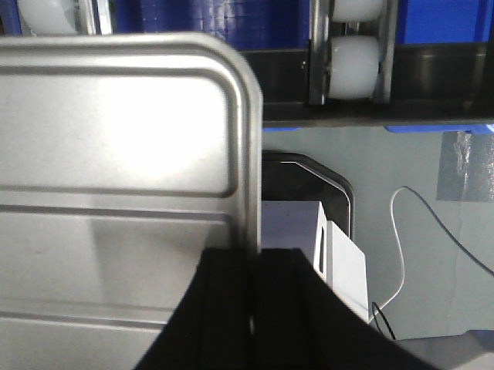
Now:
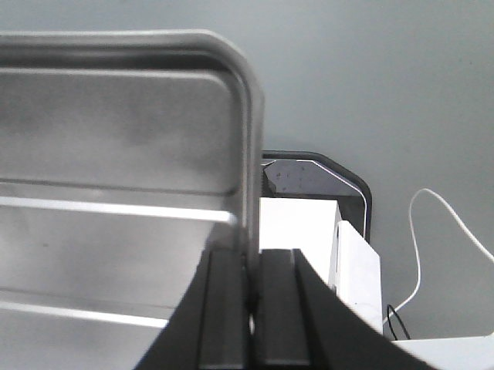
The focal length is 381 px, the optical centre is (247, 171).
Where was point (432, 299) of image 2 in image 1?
[415, 296]
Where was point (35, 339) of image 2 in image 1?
out of view
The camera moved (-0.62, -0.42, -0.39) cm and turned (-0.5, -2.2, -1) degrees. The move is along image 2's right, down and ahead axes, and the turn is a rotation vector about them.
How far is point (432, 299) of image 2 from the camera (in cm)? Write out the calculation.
Match in image 1: (415, 296)
Lens distortion: small
Without the rotation = (415, 296) rotated by (0.5, 2.2, 1) degrees = (430, 298)
Parallax in x = 430 - 432 = -2 px, too small to triangulate
Depth ≈ 95.7 cm
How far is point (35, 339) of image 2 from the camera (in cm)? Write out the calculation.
Match in image 1: out of view, so can't triangulate
Depth ≈ 16.8 cm
